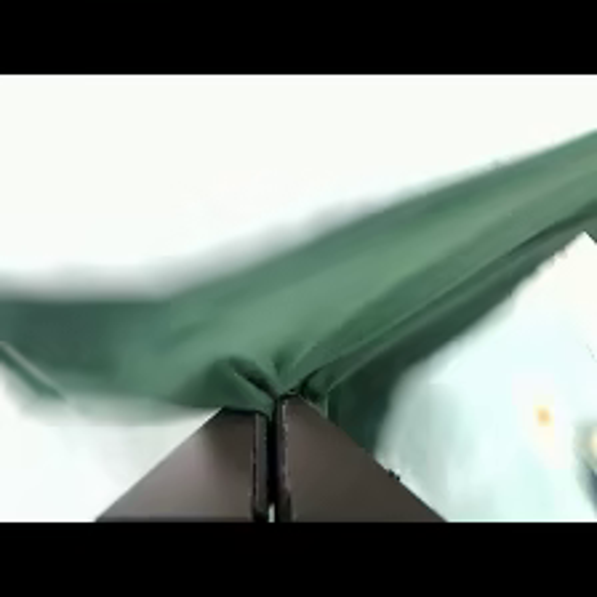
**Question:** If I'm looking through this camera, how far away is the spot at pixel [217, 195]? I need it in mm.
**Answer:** Roughly 660mm.

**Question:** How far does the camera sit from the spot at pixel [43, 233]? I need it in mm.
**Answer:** Roughly 548mm.

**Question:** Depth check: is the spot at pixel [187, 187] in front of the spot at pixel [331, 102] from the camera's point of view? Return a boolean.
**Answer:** True

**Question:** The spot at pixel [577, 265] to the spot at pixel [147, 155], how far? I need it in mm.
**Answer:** Roughly 721mm.

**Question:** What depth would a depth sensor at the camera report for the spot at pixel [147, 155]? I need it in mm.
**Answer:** Roughly 624mm.

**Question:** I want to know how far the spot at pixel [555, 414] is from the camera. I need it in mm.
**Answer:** Roughly 854mm.

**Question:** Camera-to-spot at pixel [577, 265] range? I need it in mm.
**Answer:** Roughly 1014mm.

